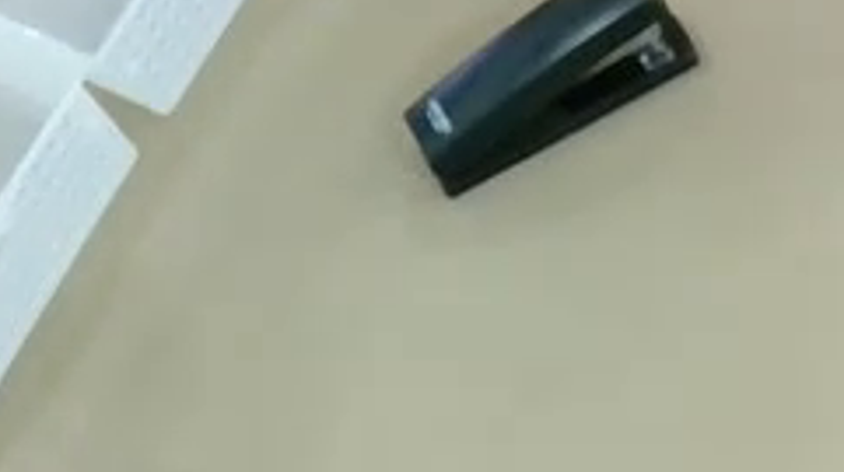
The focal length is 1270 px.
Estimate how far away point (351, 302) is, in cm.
52.7
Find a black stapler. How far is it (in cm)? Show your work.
Location: (597, 47)
Endpoints: (425, 152), (663, 4)
Span in pixels = √((663 - 425)² + (152 - 4)²) = 280 px
Physical span ≈ 11.0 cm
Distance = focal length × physical span / span in pixels = 1270 × 11.0 / 280 = 49.9 cm
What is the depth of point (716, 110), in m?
0.492
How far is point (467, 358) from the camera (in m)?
0.498
